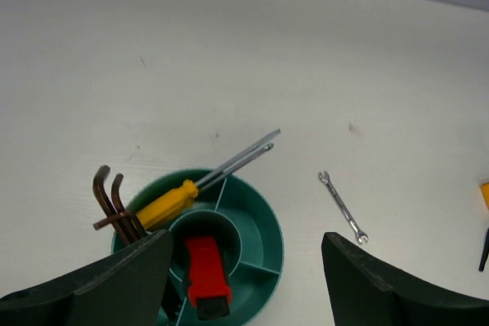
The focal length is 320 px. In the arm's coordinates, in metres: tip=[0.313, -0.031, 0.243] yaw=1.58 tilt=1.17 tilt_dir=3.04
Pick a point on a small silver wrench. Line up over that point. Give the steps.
Small silver wrench: at (324, 177)
Where the gripper would land: (218, 258)
Offset right in the picture ≈ 0.147 m
Offset up in the picture ≈ 0.119 m
Picture right, in the arm's axes = (cos(yaw), sin(yaw)) = (cos(1.58), sin(1.58)) = (-0.009, 1.000)
Picture up, in the arm's axes = (-sin(yaw), cos(yaw)) = (-1.000, -0.009)
Move = offset right × picture right + offset up × picture up = 0.147 × (-0.009, 1.000) + 0.119 × (-1.000, -0.009) = (-0.120, 0.146) m
Goal = tip + move = (0.313, -0.031) + (-0.120, 0.146) = (0.193, 0.115) m
Distance to move = √((-0.120)² + 0.146²) = 0.189 m
Lined up to begin with (within 0.02 m)? 0.189 ≥ 0.02, so no
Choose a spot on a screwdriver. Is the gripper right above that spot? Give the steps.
Screwdriver: at (178, 199)
Where the gripper would land: (218, 258)
Offset right in the picture ≈ -0.035 m
Offset up in the picture ≈ 0.053 m
Picture right, in the arm's axes = (cos(yaw), sin(yaw)) = (cos(1.58), sin(1.58)) = (-0.009, 1.000)
Picture up, in the arm's axes = (-sin(yaw), cos(yaw)) = (-1.000, -0.009)
Move = offset right × picture right + offset up × picture up = -0.035 × (-0.009, 1.000) + 0.053 × (-1.000, -0.009) = (-0.053, -0.035) m
Goal = tip + move = (0.313, -0.031) + (-0.053, -0.035) = (0.260, -0.066) m
Distance to move = √((-0.053)² + (-0.035)²) = 0.064 m
Lined up (within 0.02 m)? 0.064 ≥ 0.02, so no
